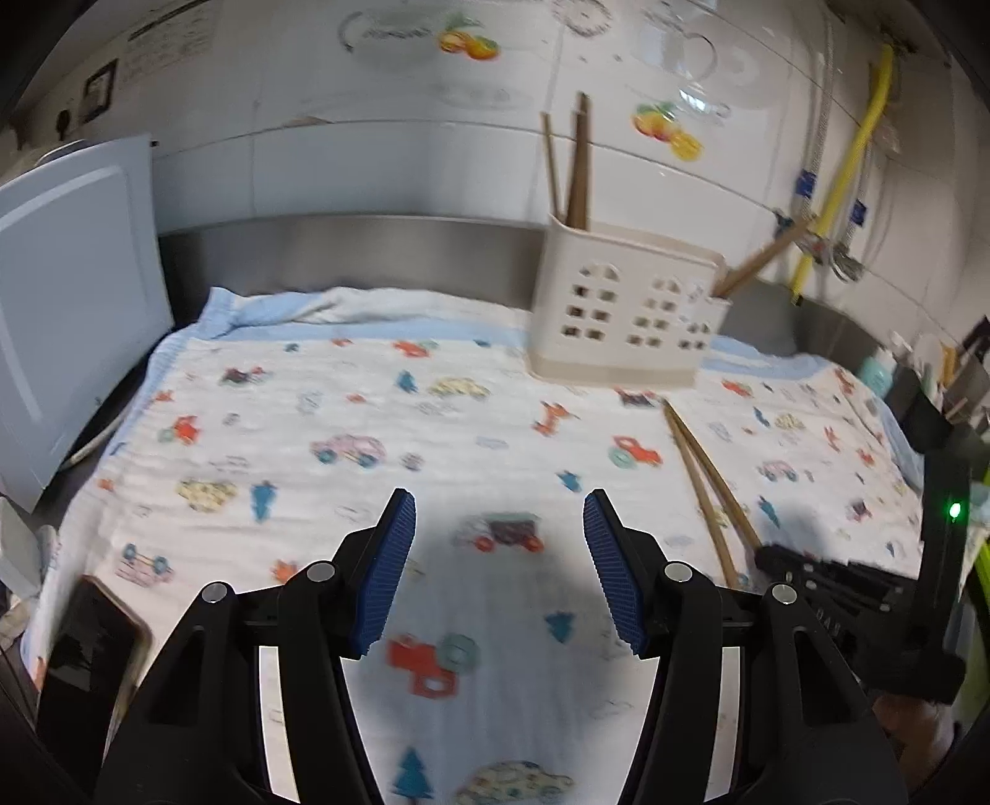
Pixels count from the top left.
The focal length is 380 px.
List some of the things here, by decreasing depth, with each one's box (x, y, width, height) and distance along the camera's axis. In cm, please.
wooden chopstick: [711, 217, 104, 81]; 26.7 cm
wooden chopstick: [565, 92, 25, 138]; 25.6 cm
wooden chopstick: [665, 400, 97, 152]; 24.8 cm
wooden chopstick: [665, 404, 76, 186]; 20.1 cm
patterned white cloth: [29, 338, 890, 467]; 15.6 cm

